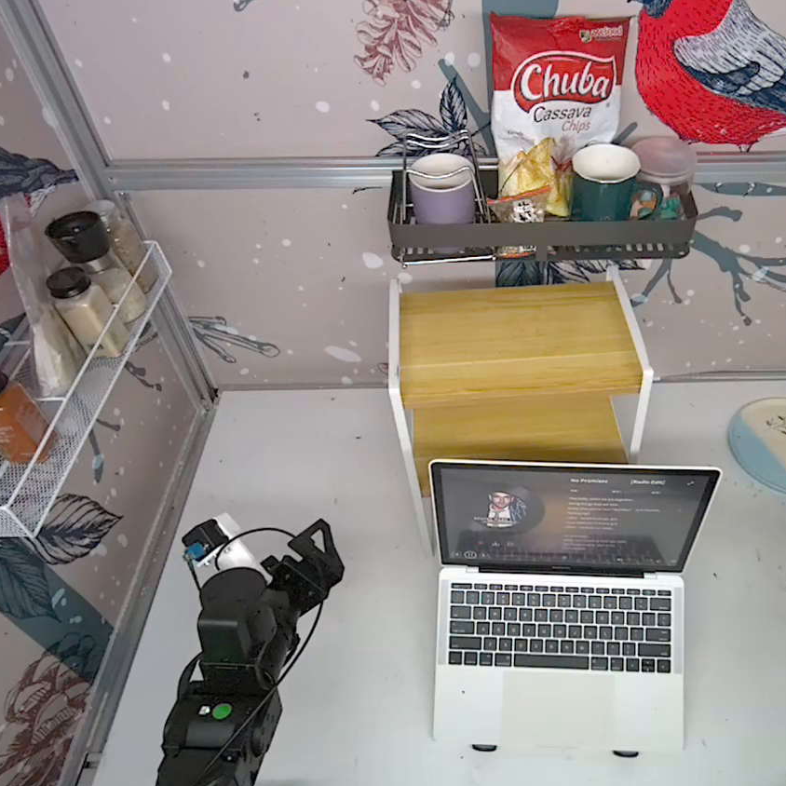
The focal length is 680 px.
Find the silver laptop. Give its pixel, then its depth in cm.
(560, 589), 84.1 cm
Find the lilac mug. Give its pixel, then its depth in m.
(442, 184), 0.822 m
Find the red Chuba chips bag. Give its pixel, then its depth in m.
(558, 80), 0.795 m
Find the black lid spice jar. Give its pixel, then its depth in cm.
(85, 237), 79.2 cm
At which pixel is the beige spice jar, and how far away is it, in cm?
(92, 320), 78.4 cm
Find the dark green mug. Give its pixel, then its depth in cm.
(603, 182), 81.2 cm
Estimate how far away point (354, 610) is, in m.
0.965
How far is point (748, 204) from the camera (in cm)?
104.5
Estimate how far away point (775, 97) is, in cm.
90.8
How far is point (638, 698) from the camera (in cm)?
82.6
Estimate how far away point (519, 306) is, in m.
0.859
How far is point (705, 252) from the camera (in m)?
1.114
